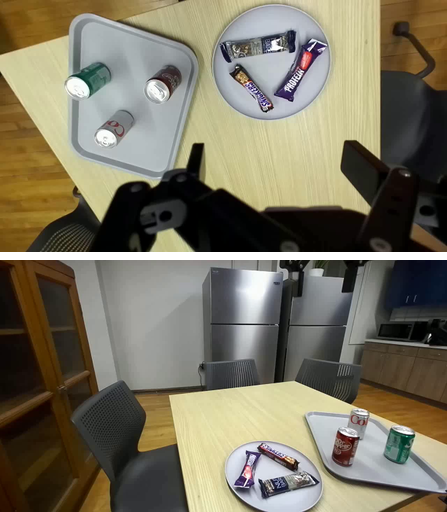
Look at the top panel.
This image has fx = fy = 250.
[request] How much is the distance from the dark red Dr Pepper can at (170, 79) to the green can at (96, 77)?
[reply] 173 millimeters.
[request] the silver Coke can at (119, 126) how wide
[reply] 52 millimeters.
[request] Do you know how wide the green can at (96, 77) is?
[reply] 57 millimeters.
